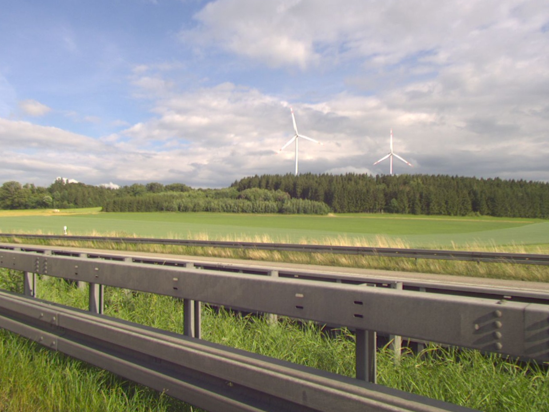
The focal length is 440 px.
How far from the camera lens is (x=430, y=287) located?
1148cm

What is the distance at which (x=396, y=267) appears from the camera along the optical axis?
15.9 metres

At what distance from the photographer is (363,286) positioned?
1145cm

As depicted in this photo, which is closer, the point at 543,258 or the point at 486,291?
the point at 486,291

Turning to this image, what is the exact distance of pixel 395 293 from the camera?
34.4 ft

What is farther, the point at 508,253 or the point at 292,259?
the point at 292,259

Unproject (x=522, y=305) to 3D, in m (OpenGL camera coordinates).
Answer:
(4.80, -1.90, -9.02)

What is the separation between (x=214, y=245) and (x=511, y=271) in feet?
42.0

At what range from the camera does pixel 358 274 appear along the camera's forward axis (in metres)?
14.1

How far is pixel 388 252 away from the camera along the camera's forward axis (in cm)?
1644

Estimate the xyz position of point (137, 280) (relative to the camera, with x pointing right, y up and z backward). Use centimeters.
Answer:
(-395, -211, -1249)

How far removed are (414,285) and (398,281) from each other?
1022 millimetres

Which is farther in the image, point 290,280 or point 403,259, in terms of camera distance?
point 403,259

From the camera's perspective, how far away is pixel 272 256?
19368 millimetres

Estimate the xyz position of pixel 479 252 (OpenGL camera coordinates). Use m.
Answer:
(6.46, -1.45, -14.57)

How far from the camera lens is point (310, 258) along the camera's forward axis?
18.3 m

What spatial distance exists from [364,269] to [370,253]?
749 mm

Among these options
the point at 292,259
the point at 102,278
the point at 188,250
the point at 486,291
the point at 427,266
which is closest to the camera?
the point at 486,291

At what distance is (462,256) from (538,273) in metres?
2.13

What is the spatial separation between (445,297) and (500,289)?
6.97ft

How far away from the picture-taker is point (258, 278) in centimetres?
1303

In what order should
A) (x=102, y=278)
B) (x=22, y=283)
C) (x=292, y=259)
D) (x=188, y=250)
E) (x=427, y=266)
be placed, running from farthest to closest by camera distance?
(x=188, y=250)
(x=292, y=259)
(x=427, y=266)
(x=102, y=278)
(x=22, y=283)

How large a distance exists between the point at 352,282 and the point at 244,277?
10.6ft
